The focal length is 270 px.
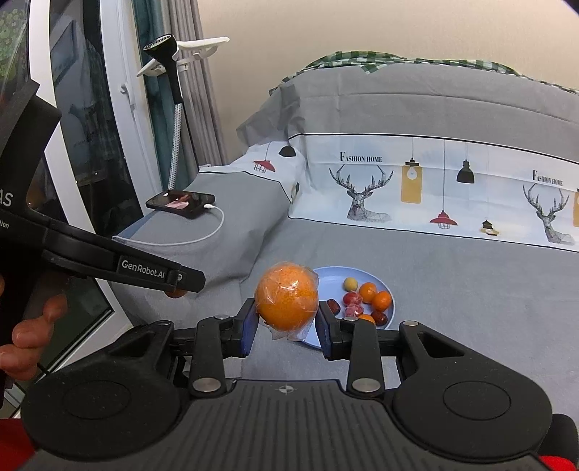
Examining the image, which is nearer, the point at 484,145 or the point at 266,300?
the point at 266,300

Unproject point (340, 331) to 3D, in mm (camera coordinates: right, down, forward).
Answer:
(20, 34, 98)

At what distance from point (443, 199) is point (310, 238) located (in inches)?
15.97

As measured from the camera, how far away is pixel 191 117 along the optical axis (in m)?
0.892

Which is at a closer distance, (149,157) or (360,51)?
(360,51)

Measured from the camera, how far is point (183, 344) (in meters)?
0.087

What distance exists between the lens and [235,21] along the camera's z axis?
2.835ft

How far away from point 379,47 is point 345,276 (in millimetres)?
805

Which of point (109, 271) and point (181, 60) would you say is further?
point (181, 60)

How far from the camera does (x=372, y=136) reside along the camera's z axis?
0.729 metres

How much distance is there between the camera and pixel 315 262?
0.593 metres

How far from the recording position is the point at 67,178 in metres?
0.755

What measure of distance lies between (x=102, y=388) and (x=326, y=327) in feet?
0.276

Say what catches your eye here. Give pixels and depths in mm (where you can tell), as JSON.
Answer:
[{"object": "plate", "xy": [326, 279], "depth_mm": 525}, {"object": "grey pillow", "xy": [232, 203], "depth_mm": 565}, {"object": "phone", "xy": [181, 203], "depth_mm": 520}, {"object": "white cable", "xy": [207, 236]}]

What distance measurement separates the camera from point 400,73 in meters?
0.636

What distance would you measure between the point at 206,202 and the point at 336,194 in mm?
441

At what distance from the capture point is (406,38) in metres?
0.671

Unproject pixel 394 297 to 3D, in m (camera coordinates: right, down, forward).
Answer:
(0.198, 0.103, 0.468)
